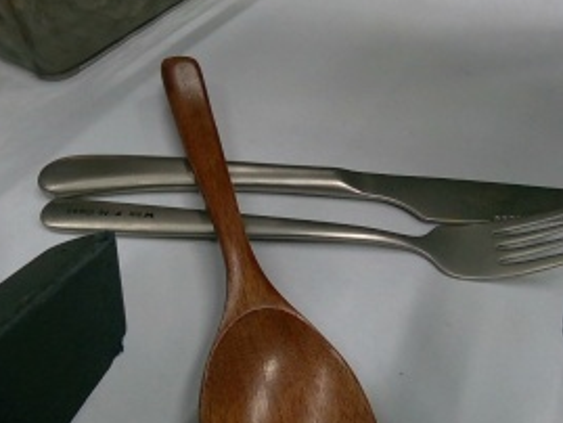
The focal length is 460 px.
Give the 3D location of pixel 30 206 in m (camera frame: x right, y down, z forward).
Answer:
(-0.087, -0.002, 0.161)

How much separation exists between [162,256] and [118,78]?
100 mm

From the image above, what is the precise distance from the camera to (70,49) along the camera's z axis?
201mm

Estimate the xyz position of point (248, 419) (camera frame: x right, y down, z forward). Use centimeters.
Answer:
(-0.8, 4.9, 10.7)

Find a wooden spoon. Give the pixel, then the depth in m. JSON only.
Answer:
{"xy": [279, 384], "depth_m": 0.112}

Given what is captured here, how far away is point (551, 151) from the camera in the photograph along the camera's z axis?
19.5 centimetres

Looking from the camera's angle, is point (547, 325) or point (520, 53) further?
point (520, 53)

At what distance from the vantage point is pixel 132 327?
135 millimetres

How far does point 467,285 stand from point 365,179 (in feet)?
0.176

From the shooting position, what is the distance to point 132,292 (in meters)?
0.142

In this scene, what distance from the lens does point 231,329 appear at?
121 mm

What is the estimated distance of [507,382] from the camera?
12.9 centimetres

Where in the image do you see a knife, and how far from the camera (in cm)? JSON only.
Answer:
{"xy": [446, 191], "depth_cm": 17.2}

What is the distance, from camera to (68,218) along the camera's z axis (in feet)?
0.508

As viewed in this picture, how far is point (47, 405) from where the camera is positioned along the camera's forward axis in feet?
0.223

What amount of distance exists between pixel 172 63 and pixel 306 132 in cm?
6.2

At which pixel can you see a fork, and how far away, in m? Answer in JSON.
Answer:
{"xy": [363, 237], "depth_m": 0.155}

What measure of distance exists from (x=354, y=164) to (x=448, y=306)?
0.223 ft

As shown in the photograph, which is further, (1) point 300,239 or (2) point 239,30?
(2) point 239,30

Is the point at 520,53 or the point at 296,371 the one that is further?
the point at 520,53
